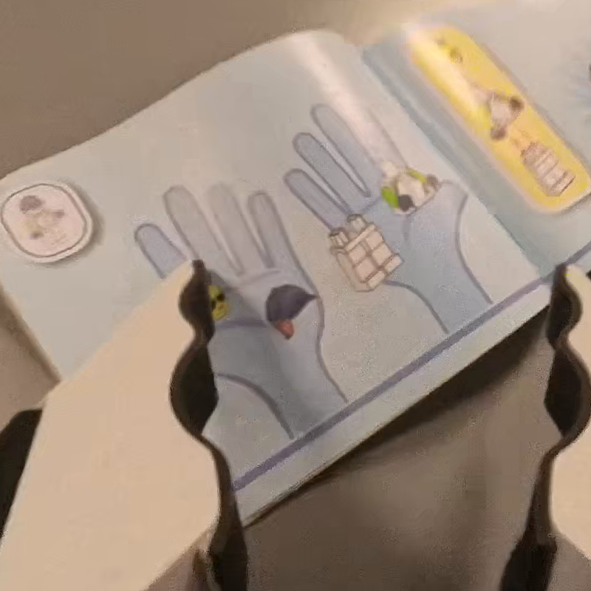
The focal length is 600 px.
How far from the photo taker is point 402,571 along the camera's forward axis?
0.139m

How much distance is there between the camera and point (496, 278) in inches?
6.59

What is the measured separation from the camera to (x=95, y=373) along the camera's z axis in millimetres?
102

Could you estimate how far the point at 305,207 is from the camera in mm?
170

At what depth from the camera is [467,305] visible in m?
0.163

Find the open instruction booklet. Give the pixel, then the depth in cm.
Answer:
(332, 230), 16.8 cm

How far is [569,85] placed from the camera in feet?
0.706
